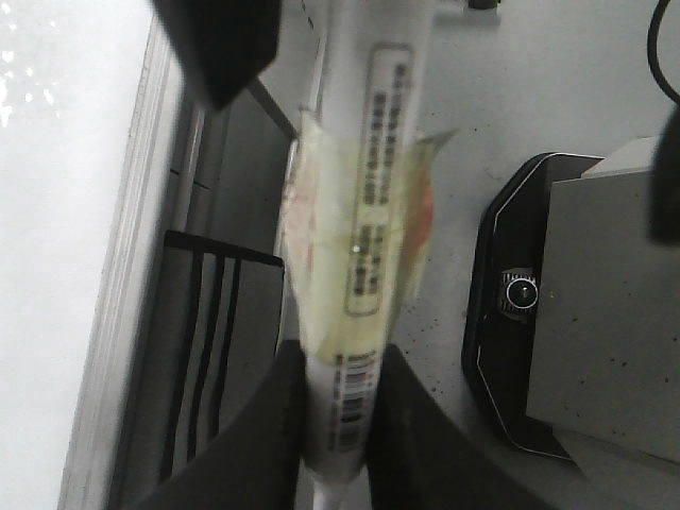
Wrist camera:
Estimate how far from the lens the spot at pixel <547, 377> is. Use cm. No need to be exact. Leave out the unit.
76
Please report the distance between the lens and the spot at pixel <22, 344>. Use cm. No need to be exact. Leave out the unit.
22
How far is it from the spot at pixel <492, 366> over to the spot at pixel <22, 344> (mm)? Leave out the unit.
798
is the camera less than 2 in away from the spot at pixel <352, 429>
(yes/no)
no
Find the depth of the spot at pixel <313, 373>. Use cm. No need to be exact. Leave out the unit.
9
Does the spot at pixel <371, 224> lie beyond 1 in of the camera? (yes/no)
yes
